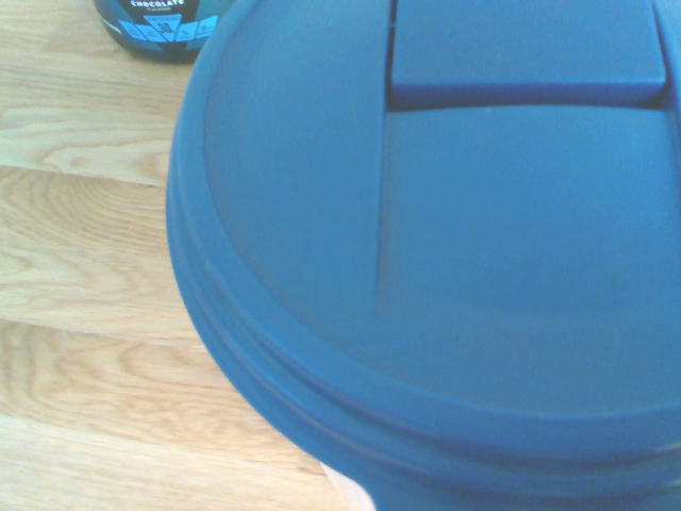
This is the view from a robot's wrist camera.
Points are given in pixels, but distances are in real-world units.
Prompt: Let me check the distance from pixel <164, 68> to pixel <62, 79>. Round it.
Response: About 0.07 m.

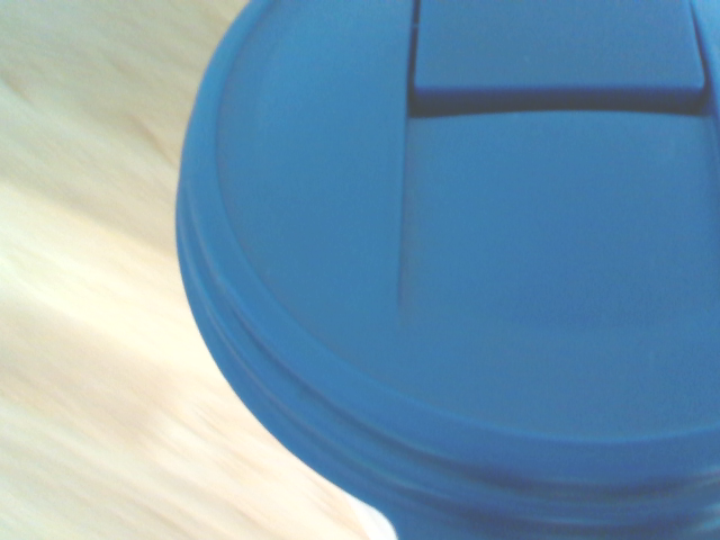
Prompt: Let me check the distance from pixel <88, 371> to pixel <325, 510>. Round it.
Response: About 0.14 m.

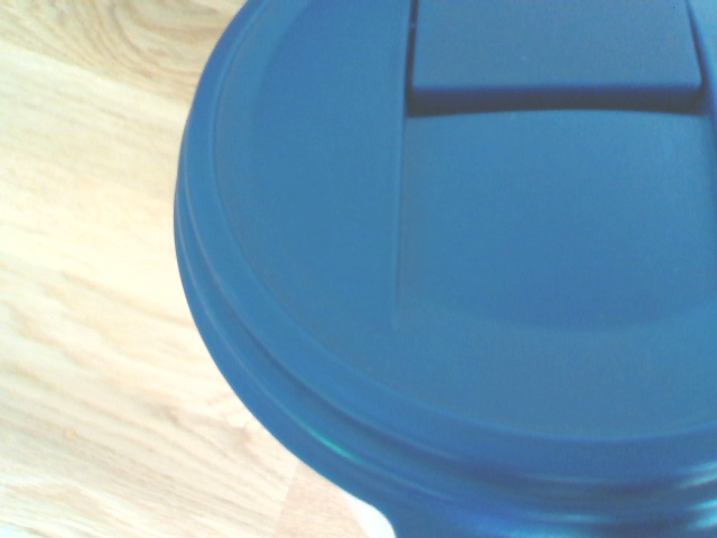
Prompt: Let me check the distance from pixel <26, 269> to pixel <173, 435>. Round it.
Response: About 0.12 m.

